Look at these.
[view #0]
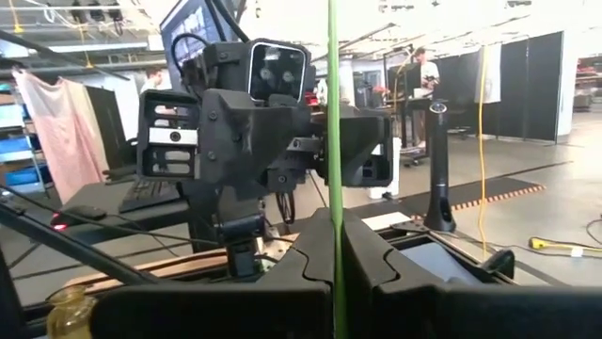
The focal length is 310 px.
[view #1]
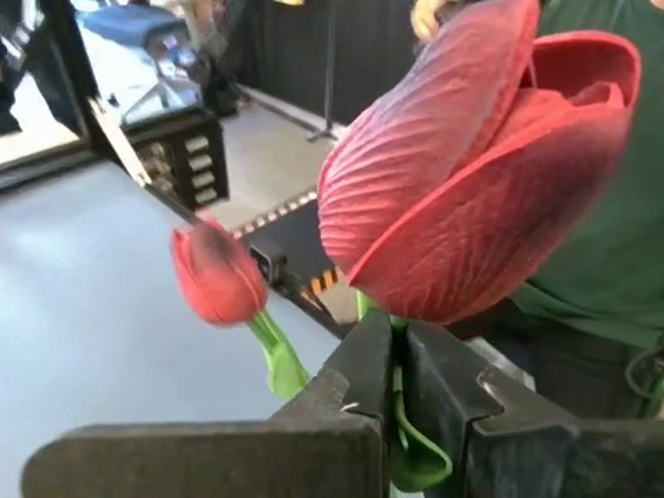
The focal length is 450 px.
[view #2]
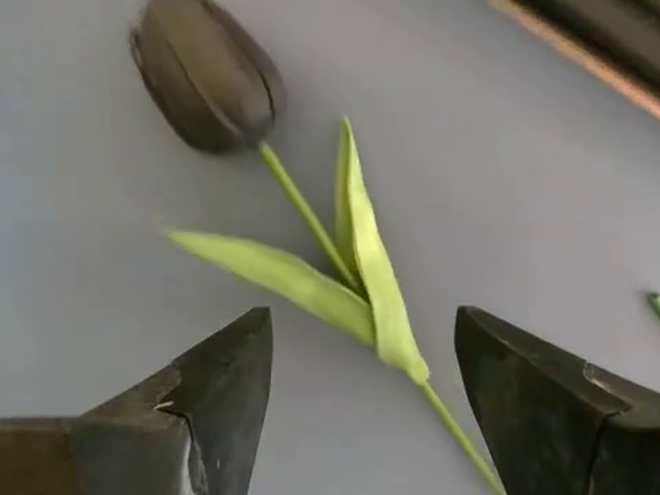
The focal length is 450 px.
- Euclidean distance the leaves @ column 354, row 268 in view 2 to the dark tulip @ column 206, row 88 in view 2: 0.08 metres
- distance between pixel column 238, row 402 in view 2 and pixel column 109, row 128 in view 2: 0.11 metres
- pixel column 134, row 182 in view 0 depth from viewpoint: 1.13 metres
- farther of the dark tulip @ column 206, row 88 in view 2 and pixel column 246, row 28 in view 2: pixel column 246, row 28 in view 2
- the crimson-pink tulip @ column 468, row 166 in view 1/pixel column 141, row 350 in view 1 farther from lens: pixel column 141, row 350 in view 1
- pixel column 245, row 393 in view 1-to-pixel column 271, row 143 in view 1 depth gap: 2.30 metres
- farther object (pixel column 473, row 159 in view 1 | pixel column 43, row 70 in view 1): pixel column 43, row 70 in view 1
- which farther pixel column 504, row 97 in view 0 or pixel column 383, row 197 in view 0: pixel column 504, row 97 in view 0
